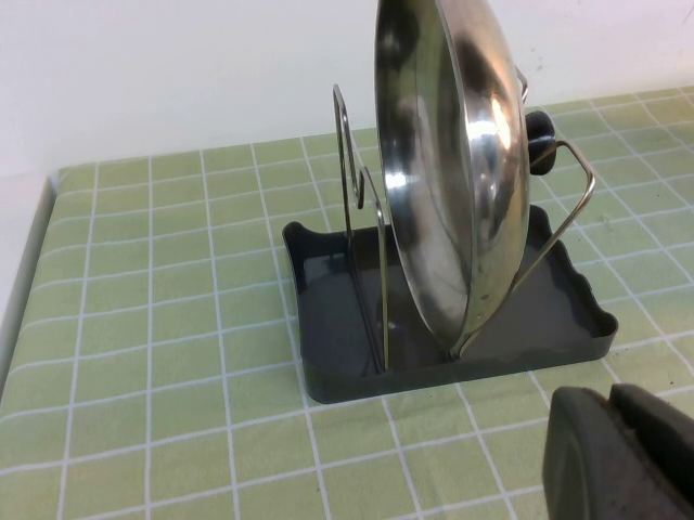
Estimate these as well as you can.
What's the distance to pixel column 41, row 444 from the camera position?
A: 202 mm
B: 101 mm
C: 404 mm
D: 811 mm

C

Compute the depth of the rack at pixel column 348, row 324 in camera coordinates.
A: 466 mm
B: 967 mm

A

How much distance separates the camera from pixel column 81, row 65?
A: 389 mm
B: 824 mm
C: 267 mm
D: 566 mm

D

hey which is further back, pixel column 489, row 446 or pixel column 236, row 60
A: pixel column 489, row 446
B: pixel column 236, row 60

B

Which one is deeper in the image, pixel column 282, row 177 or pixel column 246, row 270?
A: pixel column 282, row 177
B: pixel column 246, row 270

A

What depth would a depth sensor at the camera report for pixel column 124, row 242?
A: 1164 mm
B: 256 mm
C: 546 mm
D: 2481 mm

C

